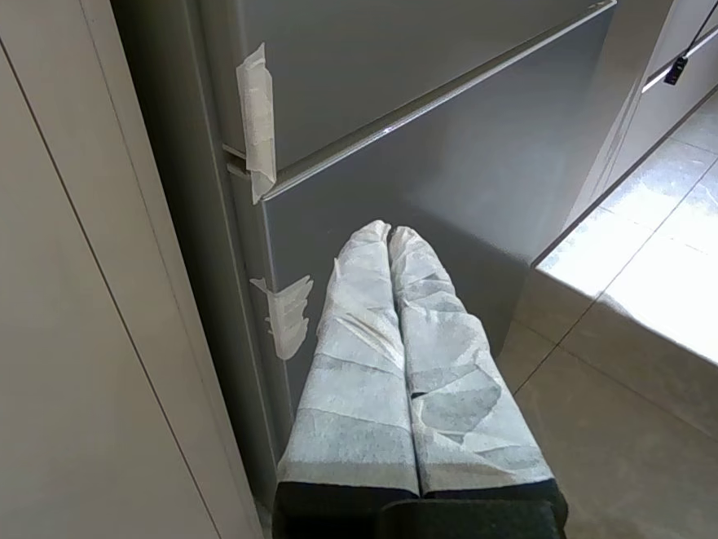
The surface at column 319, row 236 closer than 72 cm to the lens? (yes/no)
Yes.

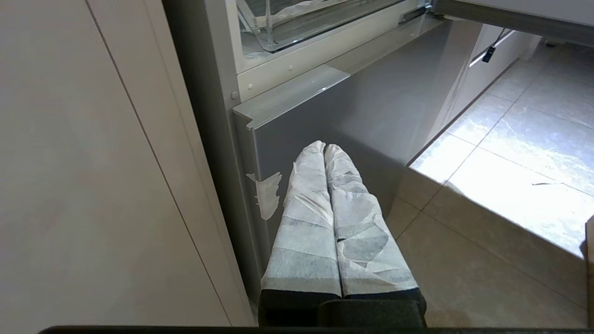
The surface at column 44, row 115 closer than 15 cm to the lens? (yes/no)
No.

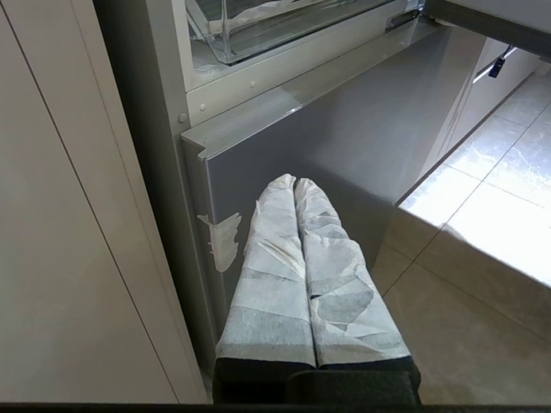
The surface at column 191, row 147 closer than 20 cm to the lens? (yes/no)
No.

